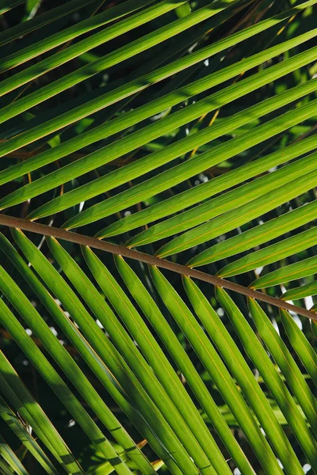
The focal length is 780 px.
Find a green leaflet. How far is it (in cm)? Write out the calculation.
Location: (155, 359)
Edge pixels: (84, 248), (225, 469)
Size in the image = sqrt((225 - 84)^2 + (469 - 248)^2) = 262 px
Physical size: about 45.0 cm
Depth = focal length * physical size / size in the image = 780 * 45.0 / 262 = 134.0 cm
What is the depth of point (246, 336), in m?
1.365
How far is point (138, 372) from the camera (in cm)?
133.3
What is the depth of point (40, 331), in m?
1.333
